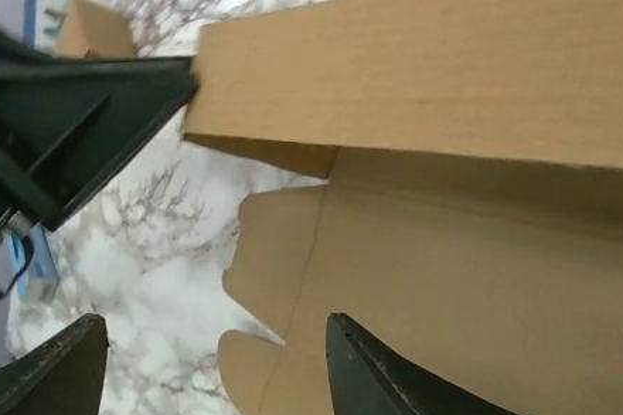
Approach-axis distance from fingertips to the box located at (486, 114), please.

2.4 centimetres

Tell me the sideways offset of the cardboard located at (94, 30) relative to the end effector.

Left by 11.7 centimetres

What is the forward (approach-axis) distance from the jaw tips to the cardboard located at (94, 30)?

38.3 centimetres

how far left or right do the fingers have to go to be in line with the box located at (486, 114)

Right by 6.3 centimetres

